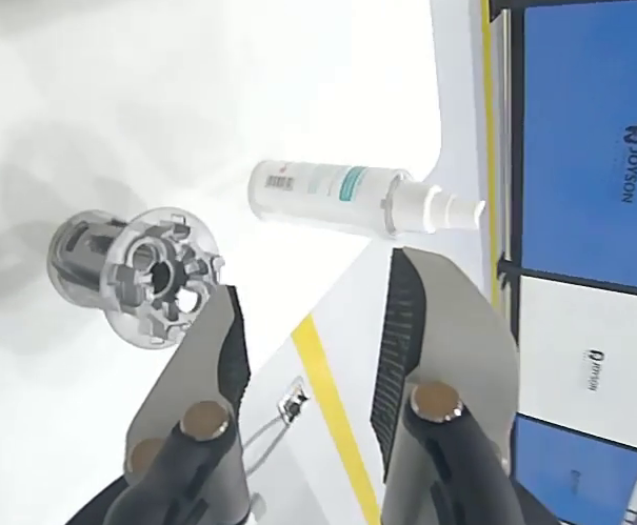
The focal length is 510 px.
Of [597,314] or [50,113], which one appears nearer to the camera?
[50,113]

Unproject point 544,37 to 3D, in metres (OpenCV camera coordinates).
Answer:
(0.979, -0.964, 2.171)

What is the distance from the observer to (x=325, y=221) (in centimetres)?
28.8

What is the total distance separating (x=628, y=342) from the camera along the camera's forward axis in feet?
9.426

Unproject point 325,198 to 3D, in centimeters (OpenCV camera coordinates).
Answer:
(0.2, -3.1, 27.9)

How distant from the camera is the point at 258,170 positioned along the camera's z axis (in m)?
0.311

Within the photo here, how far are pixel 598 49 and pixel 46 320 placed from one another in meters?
2.427

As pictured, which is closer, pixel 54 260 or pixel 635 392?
pixel 54 260

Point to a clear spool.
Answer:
(140, 277)

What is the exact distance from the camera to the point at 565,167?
97.40 inches

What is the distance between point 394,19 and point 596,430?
3851mm

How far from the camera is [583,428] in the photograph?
11.572ft

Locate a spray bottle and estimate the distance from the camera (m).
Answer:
[338,198], 0.274 m

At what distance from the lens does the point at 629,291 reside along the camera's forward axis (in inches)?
105.22

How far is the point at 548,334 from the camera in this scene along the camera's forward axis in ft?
10.477

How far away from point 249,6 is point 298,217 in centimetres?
12.5

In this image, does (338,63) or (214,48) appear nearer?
(214,48)

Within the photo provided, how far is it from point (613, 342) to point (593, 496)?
1.784 m

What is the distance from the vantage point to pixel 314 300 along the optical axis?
0.398 metres
